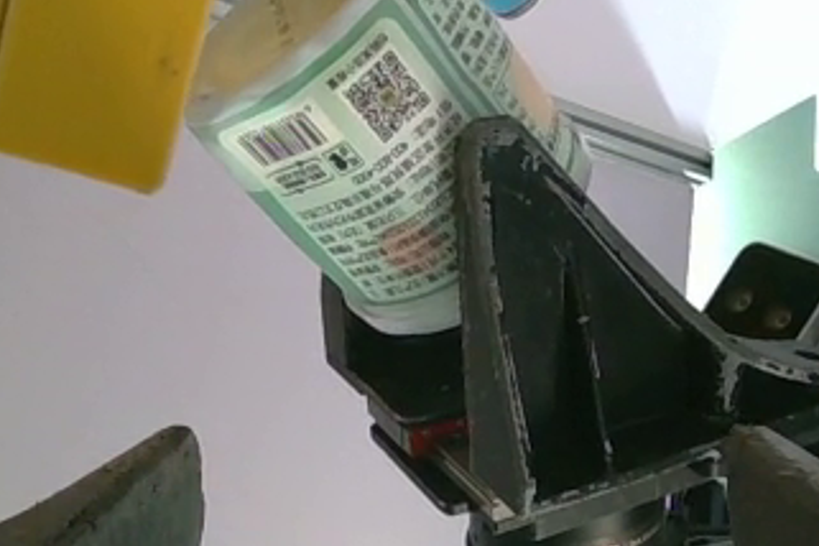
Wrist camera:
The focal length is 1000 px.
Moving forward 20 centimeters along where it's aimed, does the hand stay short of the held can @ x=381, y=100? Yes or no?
No.
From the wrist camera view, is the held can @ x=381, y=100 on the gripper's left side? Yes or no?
Yes.
